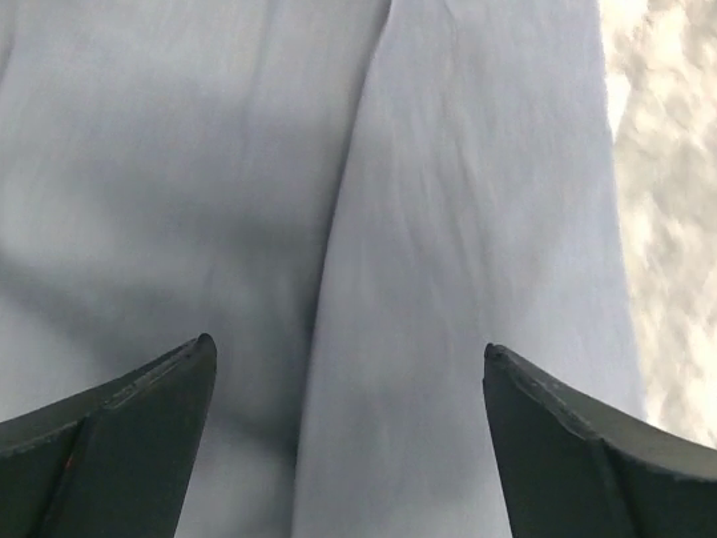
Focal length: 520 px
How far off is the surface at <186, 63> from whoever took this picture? Roughly 6.1 inches
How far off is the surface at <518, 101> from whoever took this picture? Roughly 7.6 inches
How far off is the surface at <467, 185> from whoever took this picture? Roughly 7.5 inches
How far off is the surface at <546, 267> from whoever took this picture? Roughly 8.2 inches
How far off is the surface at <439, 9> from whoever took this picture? Roughly 7.0 inches
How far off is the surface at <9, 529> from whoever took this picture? Roughly 2.6 inches
